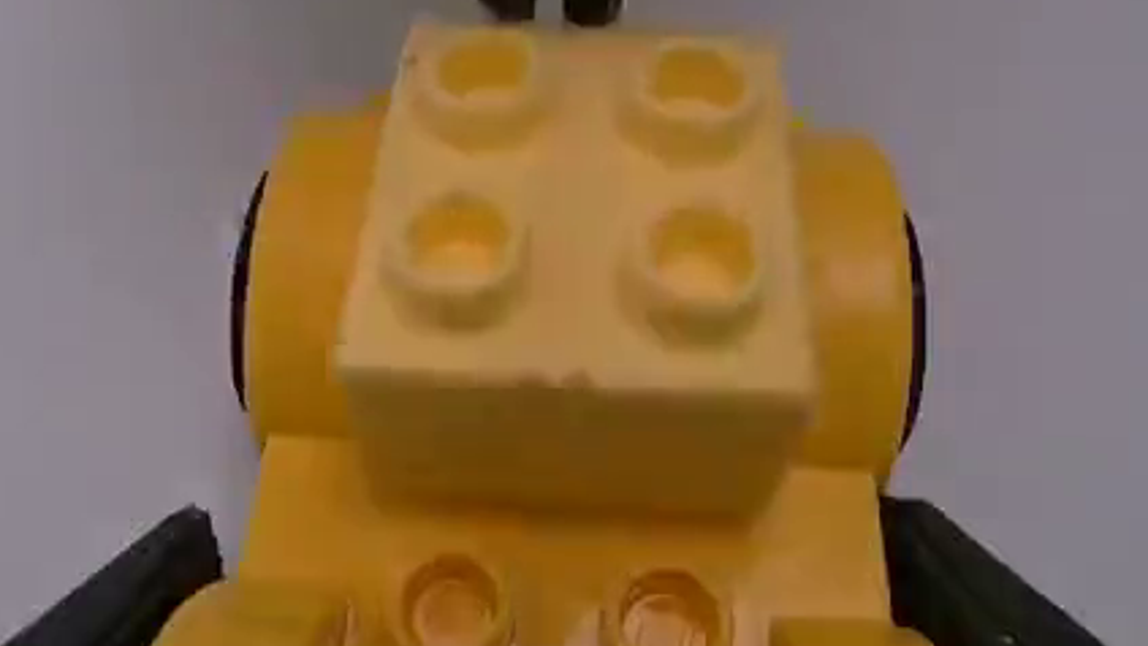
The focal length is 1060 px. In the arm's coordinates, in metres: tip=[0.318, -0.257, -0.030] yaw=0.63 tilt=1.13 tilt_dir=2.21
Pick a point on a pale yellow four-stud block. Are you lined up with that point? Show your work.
Pale yellow four-stud block: pixel (574, 256)
Where the gripper would land if lowered vertically: (549, 565)
Gap right in the picture ≈ 0.002 m
Gap up in the picture ≈ 0.010 m
Picture right, in the arm's axes = (cos(yaw), sin(yaw)) = (cos(0.63), sin(0.63)) = (0.808, 0.589)
Picture up, in the arm's axes = (-sin(yaw), cos(yaw)) = (-0.589, 0.808)
Move = gap right × picture right + gap up × picture up = 0.002 × (0.808, 0.589) + 0.010 × (-0.589, 0.808) = (-0.004, 0.009) m
Goal = tip + move = (0.318, -0.257) + (-0.004, 0.009) = (0.314, -0.248) m
Length of the move = √((-0.004)² + 0.009²) = 0.010 m
Lined up (within 0.02 m)? 0.010 < 0.02, so yes
